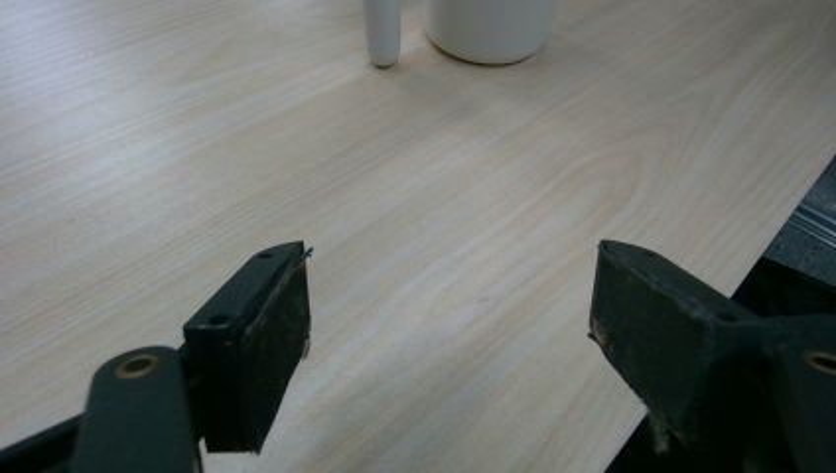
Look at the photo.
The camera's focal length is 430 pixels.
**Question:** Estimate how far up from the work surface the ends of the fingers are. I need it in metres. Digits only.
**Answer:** 0.037

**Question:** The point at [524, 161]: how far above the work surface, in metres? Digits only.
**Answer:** 0.000

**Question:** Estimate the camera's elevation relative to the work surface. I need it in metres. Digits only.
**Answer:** 0.132

